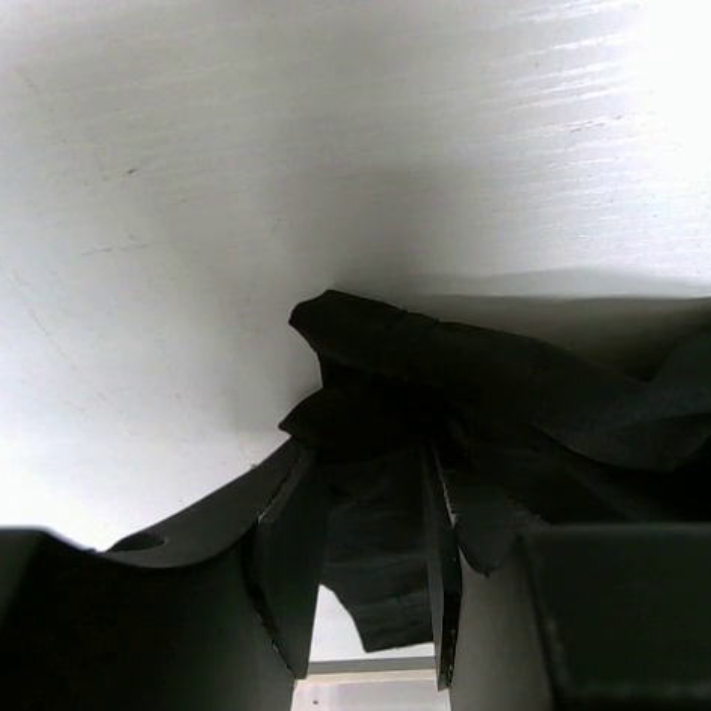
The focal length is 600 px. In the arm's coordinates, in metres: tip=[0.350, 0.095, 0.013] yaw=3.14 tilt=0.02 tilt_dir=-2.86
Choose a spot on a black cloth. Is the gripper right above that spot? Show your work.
Black cloth: pixel (529, 378)
Where the gripper would land: (374, 434)
Gap right in the picture ≈ 0.031 m
Gap up in the picture ≈ 0.035 m
Picture right, in the arm's axes = (cos(yaw), sin(yaw)) = (cos(3.14), sin(3.14)) = (-1.000, 0.002)
Picture up, in the arm's axes = (-sin(yaw), cos(yaw)) = (-0.002, -1.000)
Move = gap right × picture right + gap up × picture up = 0.031 × (-1.000, 0.002) + 0.035 × (-0.002, -1.000) = (-0.031, -0.035) m
New position = tip + move = (0.350, 0.095) + (-0.031, -0.035) = (0.319, 0.060) m
Distance to move = √((-0.031)² + (-0.035)²) = 0.047 m
Lined up (within 0.02 m)? 0.047 ≥ 0.02, so no
